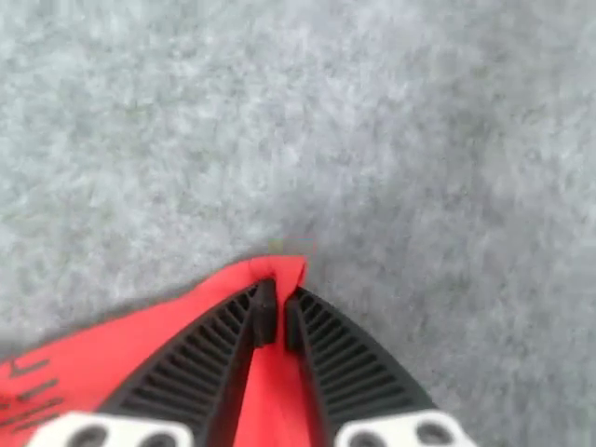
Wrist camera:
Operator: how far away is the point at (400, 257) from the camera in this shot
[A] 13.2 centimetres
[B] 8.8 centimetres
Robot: [A]
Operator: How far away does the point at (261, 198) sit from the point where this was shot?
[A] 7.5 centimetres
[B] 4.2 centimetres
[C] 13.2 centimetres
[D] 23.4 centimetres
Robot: [C]
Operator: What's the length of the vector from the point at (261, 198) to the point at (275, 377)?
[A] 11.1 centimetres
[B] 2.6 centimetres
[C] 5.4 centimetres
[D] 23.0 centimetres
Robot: [C]
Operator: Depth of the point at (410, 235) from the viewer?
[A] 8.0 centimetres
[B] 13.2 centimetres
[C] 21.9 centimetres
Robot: [B]
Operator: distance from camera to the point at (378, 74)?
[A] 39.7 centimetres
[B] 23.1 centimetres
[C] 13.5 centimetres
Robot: [C]
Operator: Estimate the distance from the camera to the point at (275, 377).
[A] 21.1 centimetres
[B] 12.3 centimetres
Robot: [B]
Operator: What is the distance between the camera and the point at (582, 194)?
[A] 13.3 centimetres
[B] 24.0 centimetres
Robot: [A]
